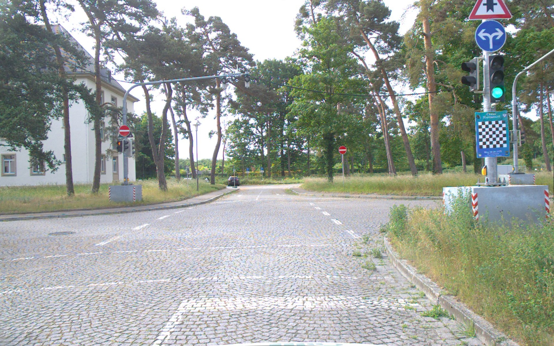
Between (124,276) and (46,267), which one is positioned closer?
(124,276)

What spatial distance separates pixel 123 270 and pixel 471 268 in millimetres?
5554

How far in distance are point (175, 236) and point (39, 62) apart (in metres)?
20.7

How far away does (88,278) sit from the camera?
24.5 feet

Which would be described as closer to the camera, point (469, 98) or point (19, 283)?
point (19, 283)

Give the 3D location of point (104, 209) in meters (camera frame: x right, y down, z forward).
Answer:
(-8.88, 1.88, 23.39)

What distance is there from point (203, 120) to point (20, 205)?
122 feet

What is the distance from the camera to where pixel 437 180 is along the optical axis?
2856 cm

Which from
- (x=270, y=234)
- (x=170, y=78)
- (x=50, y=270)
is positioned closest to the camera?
(x=50, y=270)

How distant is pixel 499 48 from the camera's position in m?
9.04

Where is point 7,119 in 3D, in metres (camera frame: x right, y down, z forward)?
(-12.20, -2.16, 20.78)

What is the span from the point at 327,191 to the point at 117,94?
33998 mm

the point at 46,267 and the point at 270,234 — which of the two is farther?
the point at 270,234

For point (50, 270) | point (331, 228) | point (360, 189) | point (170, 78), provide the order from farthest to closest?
point (360, 189) → point (170, 78) → point (331, 228) → point (50, 270)

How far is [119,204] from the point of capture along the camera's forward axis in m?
24.6

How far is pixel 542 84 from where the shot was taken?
202 feet

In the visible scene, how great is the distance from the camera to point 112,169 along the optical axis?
5589 centimetres

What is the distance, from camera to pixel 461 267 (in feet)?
18.3

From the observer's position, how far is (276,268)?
7624 mm

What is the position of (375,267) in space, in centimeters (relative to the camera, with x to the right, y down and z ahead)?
(154, 152, 762)

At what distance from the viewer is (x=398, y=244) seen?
338 inches

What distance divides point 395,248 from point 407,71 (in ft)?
80.2

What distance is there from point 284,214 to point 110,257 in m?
8.82
